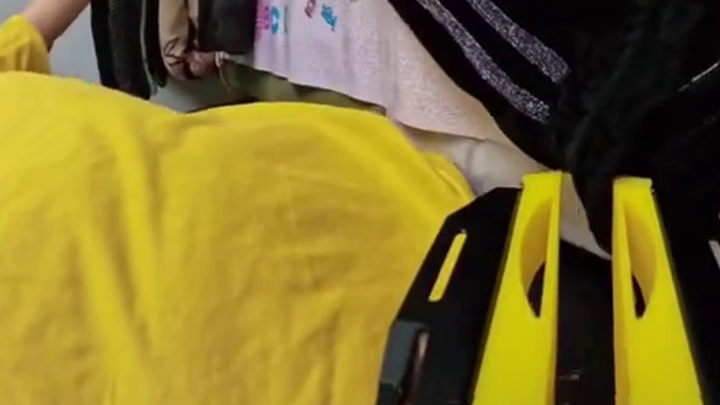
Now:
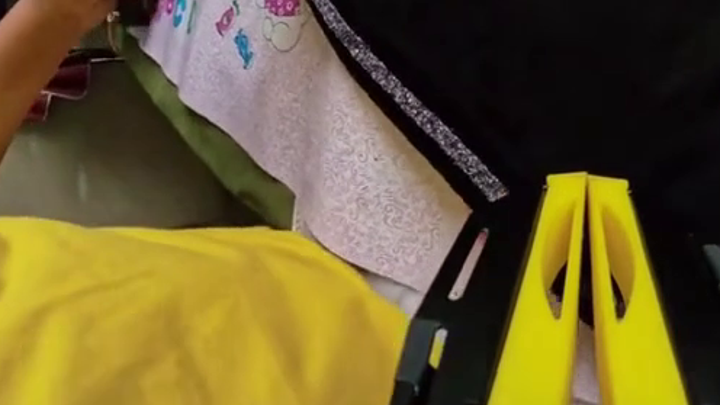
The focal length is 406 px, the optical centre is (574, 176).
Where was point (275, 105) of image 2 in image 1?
[359, 44]
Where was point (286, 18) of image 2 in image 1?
out of view
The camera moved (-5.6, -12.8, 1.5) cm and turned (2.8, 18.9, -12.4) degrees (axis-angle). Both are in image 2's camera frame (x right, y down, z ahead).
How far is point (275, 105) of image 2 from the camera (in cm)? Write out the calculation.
Match in image 1: (359, 44)
Lens distortion: too large to triangulate
Depth ≈ 30.5 cm
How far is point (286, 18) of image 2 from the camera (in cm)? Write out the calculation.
Match in image 1: out of view, so can't triangulate
Depth ≈ 28.8 cm
